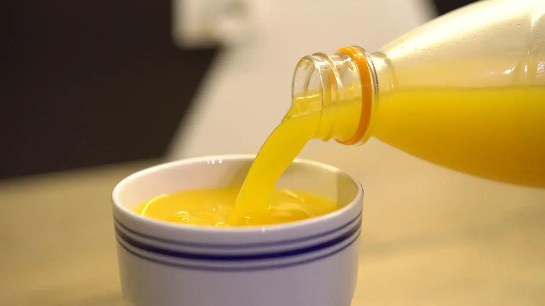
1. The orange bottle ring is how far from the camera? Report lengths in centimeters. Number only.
29.9
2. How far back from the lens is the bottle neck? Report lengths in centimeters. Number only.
29.7
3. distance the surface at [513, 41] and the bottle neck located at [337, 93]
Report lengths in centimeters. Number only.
7.4
